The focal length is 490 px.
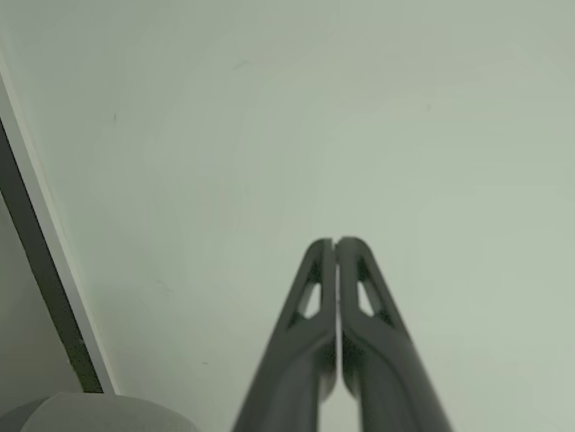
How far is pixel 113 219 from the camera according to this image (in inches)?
29.61

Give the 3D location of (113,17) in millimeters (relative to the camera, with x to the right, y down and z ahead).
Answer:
(-206, -236, 589)

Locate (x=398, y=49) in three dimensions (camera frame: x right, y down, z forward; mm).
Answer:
(134, -201, 574)

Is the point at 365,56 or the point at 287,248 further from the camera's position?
the point at 287,248

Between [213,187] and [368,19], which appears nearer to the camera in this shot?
[368,19]

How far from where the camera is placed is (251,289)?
0.802 meters

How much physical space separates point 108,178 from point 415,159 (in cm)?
43.4

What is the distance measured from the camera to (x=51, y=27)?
60.3 centimetres

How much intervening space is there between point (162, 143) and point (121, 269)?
0.812 ft

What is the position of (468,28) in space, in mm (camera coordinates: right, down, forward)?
(214, -221, 552)

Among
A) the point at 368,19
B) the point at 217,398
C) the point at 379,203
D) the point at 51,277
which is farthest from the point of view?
the point at 217,398

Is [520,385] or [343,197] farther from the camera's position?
[520,385]

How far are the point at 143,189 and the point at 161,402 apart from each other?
489 millimetres

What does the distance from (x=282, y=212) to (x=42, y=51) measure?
37.1 cm

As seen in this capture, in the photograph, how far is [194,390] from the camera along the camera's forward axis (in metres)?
0.953

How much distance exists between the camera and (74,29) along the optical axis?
1.973 ft

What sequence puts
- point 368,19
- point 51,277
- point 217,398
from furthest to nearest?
point 217,398, point 51,277, point 368,19

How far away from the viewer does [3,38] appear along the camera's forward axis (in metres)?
0.618

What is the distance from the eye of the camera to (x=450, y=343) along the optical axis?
826mm

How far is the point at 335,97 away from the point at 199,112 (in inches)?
7.00

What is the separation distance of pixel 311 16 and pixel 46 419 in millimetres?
620

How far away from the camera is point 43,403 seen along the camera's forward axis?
697 mm

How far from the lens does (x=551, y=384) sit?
85.8 cm
